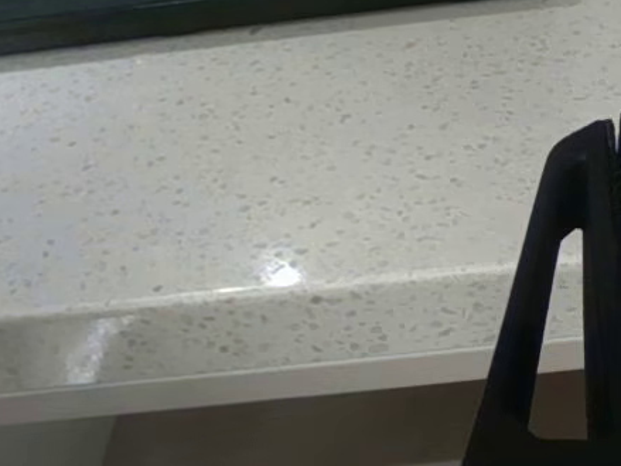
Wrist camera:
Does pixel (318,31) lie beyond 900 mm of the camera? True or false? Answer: False
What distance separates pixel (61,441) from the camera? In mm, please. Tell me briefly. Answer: From where the picture was taken, pixel (61,441) is about 701 mm away.
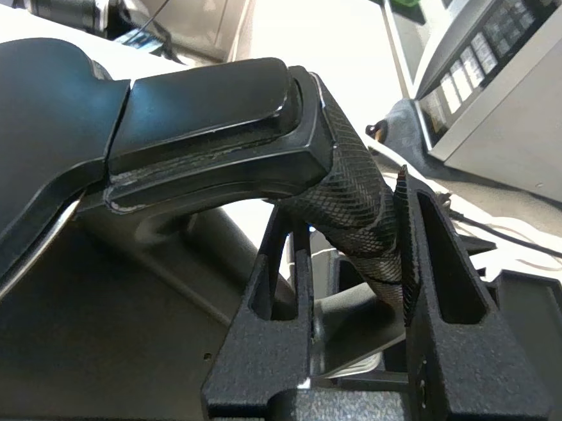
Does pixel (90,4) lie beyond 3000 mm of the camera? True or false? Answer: False
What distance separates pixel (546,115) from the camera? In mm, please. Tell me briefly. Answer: From where the picture was taken, pixel (546,115) is about 437 mm away.
